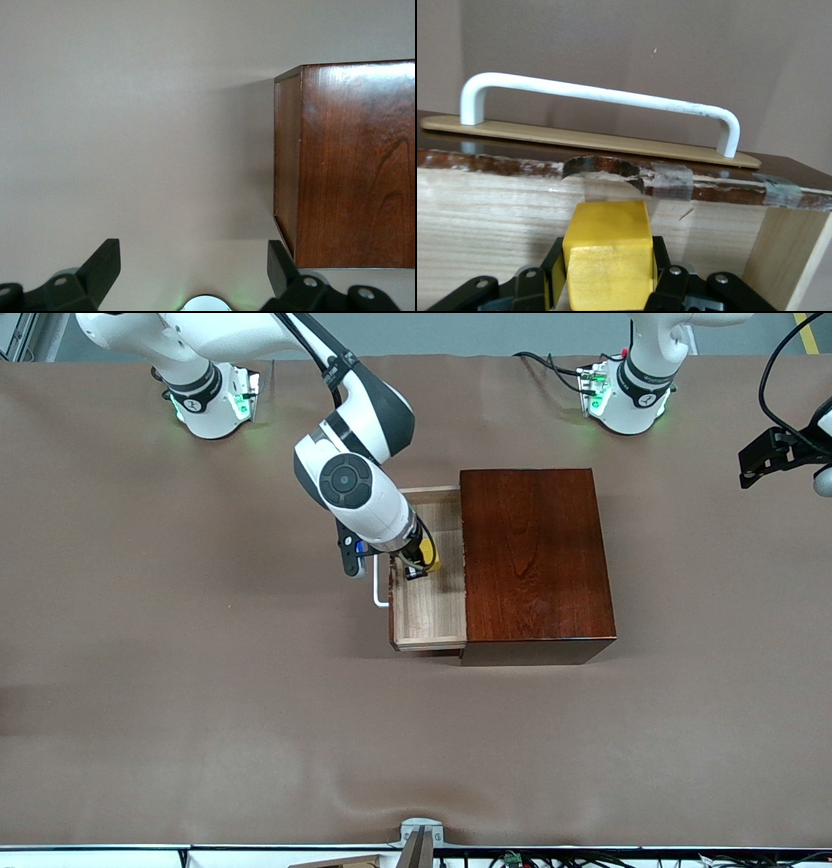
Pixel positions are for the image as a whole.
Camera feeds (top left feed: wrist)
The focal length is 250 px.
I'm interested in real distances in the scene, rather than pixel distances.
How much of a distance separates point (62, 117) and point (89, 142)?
9.1 centimetres

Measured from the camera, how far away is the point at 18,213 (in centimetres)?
69.1

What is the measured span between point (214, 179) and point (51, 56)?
0.494m

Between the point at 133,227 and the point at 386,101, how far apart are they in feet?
2.046

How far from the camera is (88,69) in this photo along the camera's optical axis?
0.599m

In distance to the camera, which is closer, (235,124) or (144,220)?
(235,124)

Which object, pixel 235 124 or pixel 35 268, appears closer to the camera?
pixel 235 124

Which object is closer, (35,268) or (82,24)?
(82,24)

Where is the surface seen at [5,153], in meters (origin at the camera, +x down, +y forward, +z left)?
(-0.013, 0.656, 0.536)

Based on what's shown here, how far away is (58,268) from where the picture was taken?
722 mm

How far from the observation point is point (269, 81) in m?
0.580

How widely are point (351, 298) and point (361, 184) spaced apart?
35.9 cm

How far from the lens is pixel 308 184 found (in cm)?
40.8

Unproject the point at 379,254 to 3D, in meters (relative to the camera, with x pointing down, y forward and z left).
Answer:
(0.165, 0.425, -0.291)

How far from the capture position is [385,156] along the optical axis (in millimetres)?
390

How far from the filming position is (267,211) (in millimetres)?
646

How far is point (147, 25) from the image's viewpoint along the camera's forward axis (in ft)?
1.873
